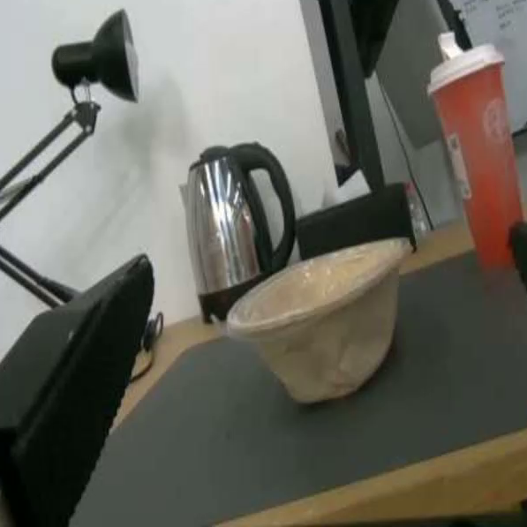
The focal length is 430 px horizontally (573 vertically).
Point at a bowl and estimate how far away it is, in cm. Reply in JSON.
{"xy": [320, 320], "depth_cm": 29.0}
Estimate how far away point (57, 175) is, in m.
0.943
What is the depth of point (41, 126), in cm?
94.0
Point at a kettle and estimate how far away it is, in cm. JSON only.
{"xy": [232, 256], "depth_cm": 77.0}
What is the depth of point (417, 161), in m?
2.887
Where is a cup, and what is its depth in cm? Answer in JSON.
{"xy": [465, 88], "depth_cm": 47.7}
